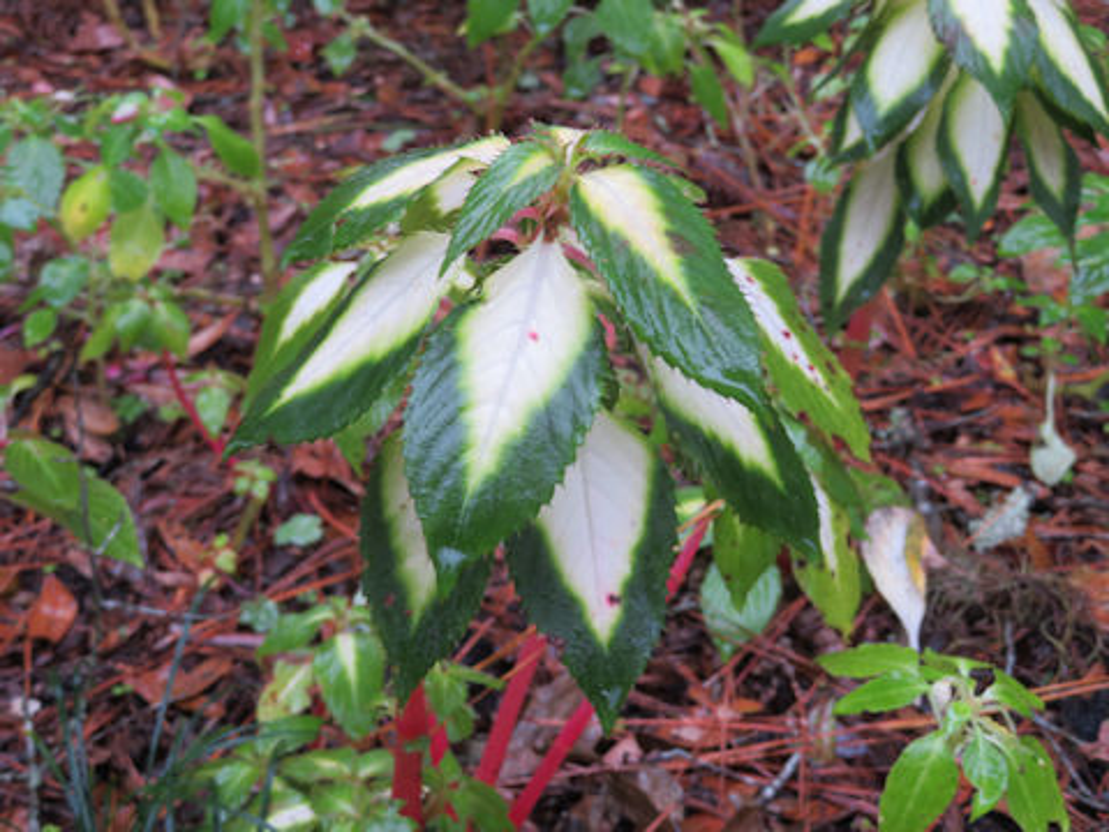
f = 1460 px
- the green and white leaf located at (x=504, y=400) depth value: 47.2 cm
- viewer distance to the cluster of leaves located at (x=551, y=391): 47.5 cm
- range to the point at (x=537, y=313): 49.0 cm
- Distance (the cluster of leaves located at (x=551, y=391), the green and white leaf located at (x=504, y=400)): 1.6 cm
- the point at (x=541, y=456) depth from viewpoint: 46.4 cm
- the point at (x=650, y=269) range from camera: 47.5 cm
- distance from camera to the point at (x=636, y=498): 52.7 cm
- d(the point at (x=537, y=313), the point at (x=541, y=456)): 5.4 cm
